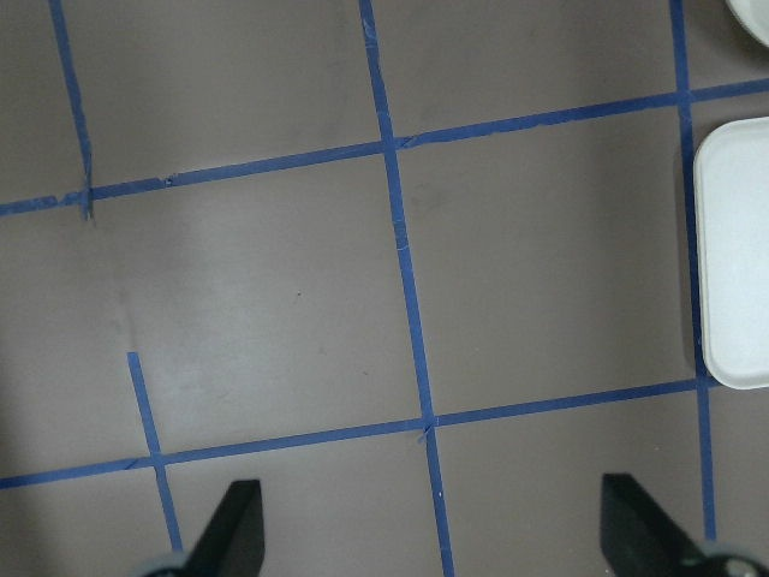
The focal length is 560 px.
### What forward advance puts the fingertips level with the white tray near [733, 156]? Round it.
It's 0.30m.

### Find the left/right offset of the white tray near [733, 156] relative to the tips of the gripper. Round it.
My estimate is 0.27m right.

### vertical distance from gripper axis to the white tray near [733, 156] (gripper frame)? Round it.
Moving 0.14m up aligns it.

